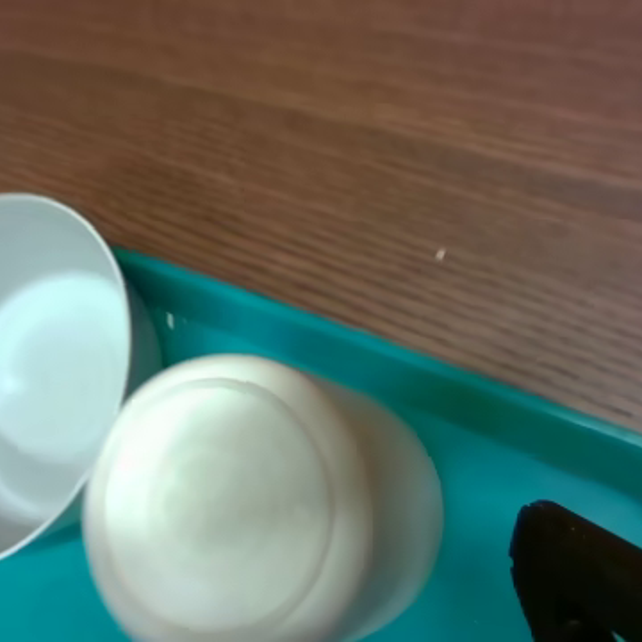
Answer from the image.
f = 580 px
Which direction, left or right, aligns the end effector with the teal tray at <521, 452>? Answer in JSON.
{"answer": "right"}
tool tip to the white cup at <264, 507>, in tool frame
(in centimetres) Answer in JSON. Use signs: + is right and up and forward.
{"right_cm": 0.4, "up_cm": 0.1, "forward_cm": 0.5}
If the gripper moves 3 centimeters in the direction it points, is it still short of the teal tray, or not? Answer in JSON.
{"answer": true}
